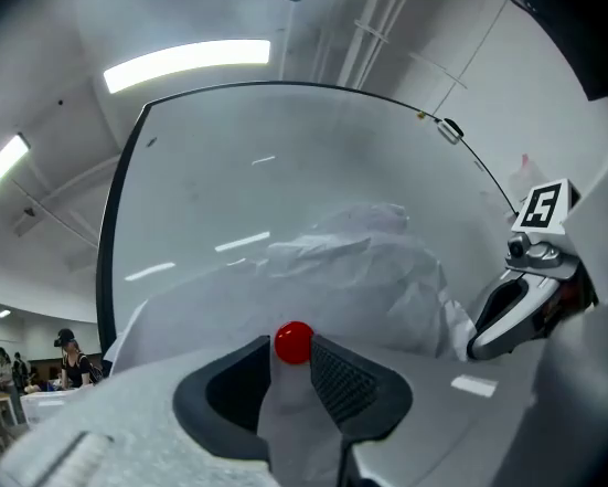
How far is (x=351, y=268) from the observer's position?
14.7cm

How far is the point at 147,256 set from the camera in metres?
0.120

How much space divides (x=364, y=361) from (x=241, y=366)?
5.7 cm

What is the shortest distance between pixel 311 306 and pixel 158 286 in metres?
0.135

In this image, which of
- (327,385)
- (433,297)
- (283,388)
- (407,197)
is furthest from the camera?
(407,197)

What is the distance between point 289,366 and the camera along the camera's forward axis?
10.7cm

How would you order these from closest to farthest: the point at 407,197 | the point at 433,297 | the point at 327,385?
the point at 327,385 < the point at 433,297 < the point at 407,197

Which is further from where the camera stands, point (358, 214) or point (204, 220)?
point (358, 214)

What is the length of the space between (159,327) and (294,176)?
0.209m

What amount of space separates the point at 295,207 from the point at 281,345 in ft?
0.435

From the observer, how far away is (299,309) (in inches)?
4.96

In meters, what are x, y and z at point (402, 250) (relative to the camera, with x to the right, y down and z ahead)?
(0.102, 0.006, 0.161)

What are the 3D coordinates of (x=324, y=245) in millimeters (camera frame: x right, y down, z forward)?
(20, 2, 156)

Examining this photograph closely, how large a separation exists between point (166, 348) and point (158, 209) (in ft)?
0.467

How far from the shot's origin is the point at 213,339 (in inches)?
4.01

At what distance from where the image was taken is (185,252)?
0.429 ft

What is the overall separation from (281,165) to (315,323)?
0.186 metres

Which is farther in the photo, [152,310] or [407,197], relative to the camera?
[407,197]

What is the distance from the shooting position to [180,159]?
181 millimetres

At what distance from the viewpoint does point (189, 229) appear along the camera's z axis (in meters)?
0.141

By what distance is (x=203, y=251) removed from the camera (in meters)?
0.135

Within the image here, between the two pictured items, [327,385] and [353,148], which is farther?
[353,148]

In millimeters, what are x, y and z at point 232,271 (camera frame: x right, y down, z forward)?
(-60, 23, 131)
